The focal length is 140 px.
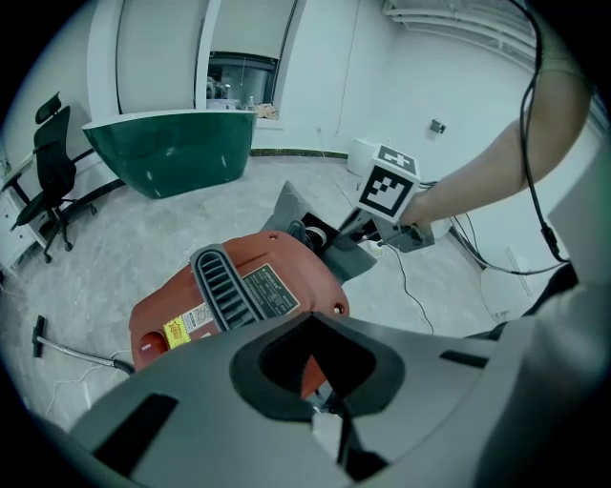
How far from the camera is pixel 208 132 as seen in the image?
635mm

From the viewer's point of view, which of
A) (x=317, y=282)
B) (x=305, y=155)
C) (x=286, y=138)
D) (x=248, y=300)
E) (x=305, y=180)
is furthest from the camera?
(x=305, y=155)

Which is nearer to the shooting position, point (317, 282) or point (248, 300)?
point (248, 300)

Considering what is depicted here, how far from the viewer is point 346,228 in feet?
0.850

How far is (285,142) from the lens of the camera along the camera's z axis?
157.4 cm

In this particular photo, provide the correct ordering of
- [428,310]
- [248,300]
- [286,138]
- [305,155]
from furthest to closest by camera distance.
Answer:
[305,155]
[286,138]
[428,310]
[248,300]

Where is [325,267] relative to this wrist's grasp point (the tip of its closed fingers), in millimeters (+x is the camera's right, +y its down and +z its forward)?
(13, -23, 69)

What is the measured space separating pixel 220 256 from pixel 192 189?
45.05 inches

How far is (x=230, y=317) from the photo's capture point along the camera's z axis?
0.334ft

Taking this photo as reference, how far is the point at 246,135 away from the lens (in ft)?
2.811

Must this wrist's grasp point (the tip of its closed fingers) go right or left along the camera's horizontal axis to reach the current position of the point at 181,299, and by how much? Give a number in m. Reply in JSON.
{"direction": "left", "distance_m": 0.142}

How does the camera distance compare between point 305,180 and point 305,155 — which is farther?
point 305,155

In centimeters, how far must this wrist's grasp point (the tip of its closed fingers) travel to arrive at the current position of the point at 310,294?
4.4

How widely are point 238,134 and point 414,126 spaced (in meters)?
2.146

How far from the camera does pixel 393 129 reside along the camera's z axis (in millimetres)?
1574

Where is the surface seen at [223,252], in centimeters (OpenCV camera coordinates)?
(-7.9, 0.8, 12.4)

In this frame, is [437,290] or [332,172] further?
[332,172]

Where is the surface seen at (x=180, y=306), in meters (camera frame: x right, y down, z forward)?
(-0.132, 0.066, 0.113)

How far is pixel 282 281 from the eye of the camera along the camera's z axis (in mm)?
155

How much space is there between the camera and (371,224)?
21.4 centimetres

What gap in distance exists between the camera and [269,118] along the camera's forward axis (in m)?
1.275

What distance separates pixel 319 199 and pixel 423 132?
1.800 meters

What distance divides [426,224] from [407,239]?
0.132ft

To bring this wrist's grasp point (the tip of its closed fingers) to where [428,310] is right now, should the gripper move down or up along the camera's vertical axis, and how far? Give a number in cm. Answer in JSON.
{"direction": "down", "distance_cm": 34.0}

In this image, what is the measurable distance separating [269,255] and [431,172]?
90.23 inches

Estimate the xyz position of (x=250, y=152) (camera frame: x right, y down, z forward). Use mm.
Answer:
(-664, -1037, 1436)

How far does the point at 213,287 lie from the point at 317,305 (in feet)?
0.344
